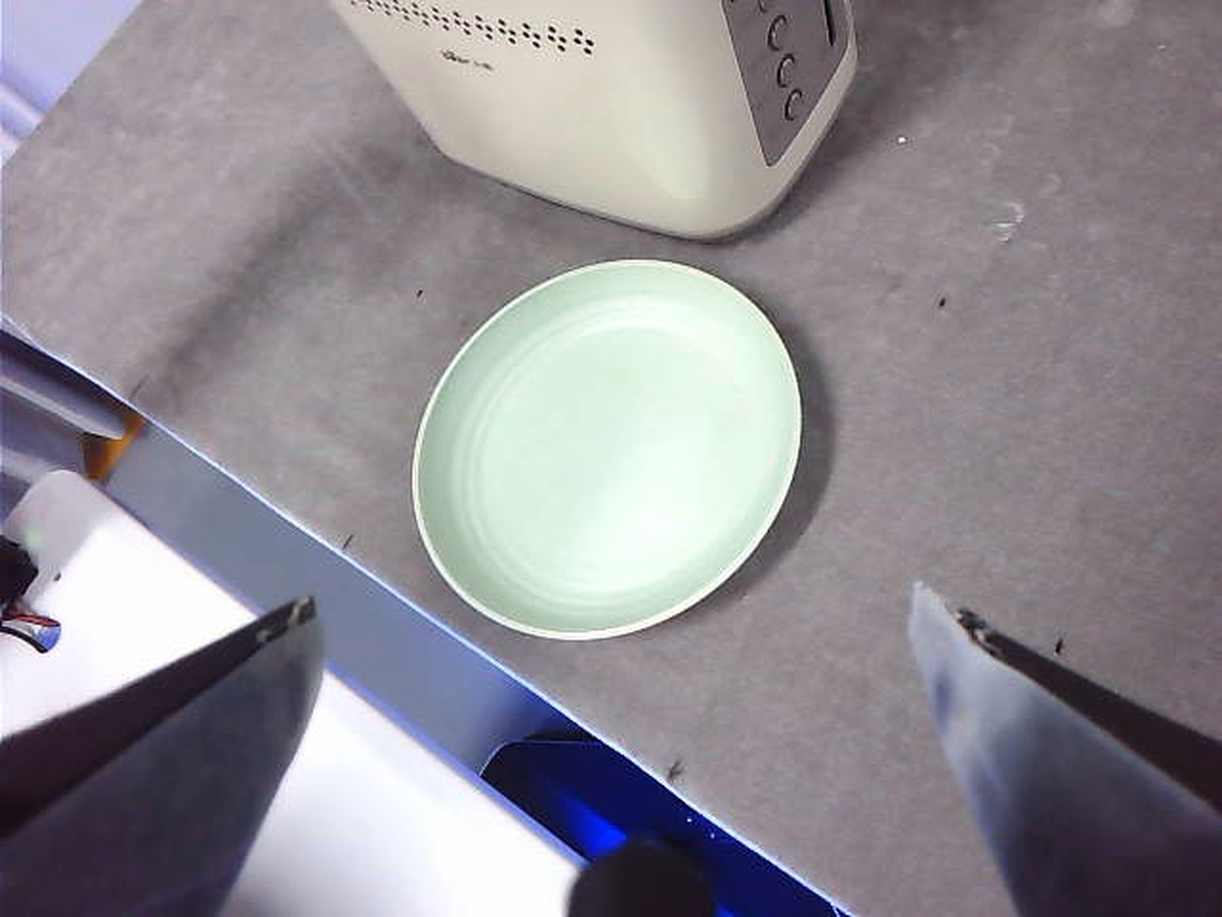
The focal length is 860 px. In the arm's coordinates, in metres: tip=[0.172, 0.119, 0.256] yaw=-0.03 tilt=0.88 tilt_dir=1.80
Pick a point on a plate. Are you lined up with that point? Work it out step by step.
Plate: pixel (608, 438)
Spot straight below the gripper: (802, 791)
Gap right in the image: about -0.082 m
Gap up in the image: about 0.168 m
Image right, in the arm's axes = (cos(yaw), sin(yaw)) = (cos(-0.03), sin(-0.03)) = (1.000, -0.030)
Image up, in the arm's axes = (-sin(yaw), cos(yaw)) = (0.030, 1.000)
Move = gap right * image right + gap up * image up = -0.082 * (1.000, -0.030) + 0.168 * (0.030, 1.000) = (-0.077, 0.170) m
Goal = tip + move = (0.172, 0.119) + (-0.077, 0.170) = (0.095, 0.289) m
Length of the move = sqrt((-0.077)^2 + 0.170^2) = 0.187 m
Lined up (within 0.02 m)? 0.187 >= 0.02, so no
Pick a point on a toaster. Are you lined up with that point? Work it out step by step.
Toaster: pixel (669, 115)
Spot straight below the gripper: (802, 791)
Gap right in the image: about -0.021 m
Gap up in the image: about 0.256 m
Image right, in the arm's axes = (cos(yaw), sin(yaw)) = (cos(-0.03), sin(-0.03)) = (1.000, -0.030)
Image up, in the arm's axes = (-sin(yaw), cos(yaw)) = (0.030, 1.000)
Move = gap right * image right + gap up * image up = -0.021 * (1.000, -0.030) + 0.256 * (0.030, 1.000) = (-0.013, 0.257) m
Goal = tip + move = (0.172, 0.119) + (-0.013, 0.257) = (0.159, 0.376) m
Length of the move = sqrt((-0.013)^2 + 0.257^2) = 0.257 m
Lined up (within 0.02 m)? 0.257 >= 0.02, so no
